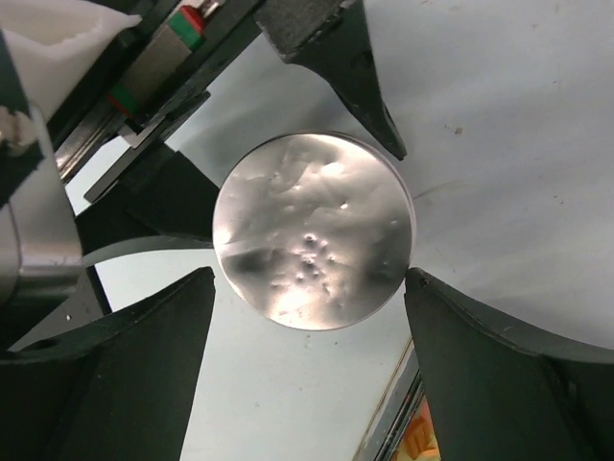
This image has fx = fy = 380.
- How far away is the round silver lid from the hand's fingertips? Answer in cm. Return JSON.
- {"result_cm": 2.2}
